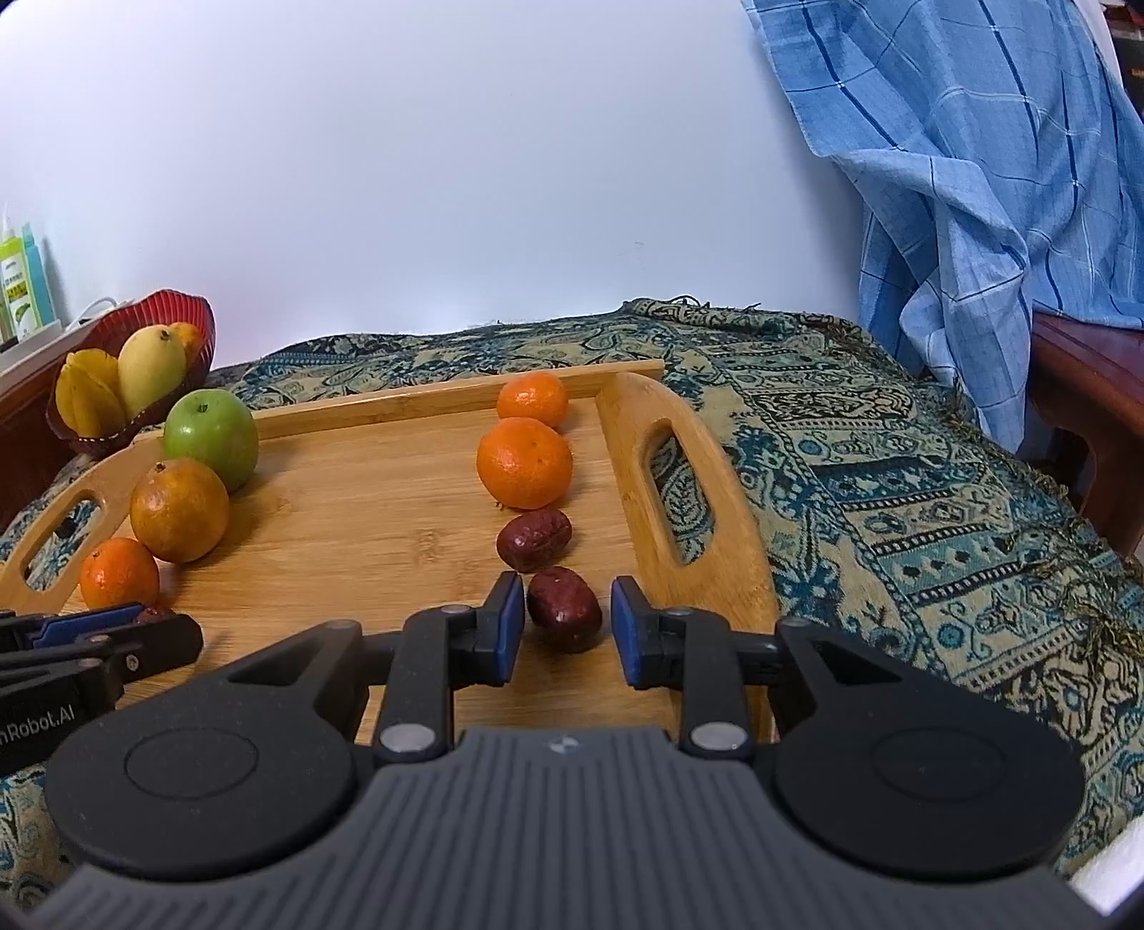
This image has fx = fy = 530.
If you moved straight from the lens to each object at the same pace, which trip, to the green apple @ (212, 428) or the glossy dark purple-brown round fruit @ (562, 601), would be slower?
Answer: The green apple.
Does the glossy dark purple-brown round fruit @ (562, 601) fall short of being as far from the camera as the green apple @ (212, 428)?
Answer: Yes.
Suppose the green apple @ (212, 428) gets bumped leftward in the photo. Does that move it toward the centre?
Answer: No.
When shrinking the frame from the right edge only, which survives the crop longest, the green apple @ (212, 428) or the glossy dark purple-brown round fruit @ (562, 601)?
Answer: The green apple.
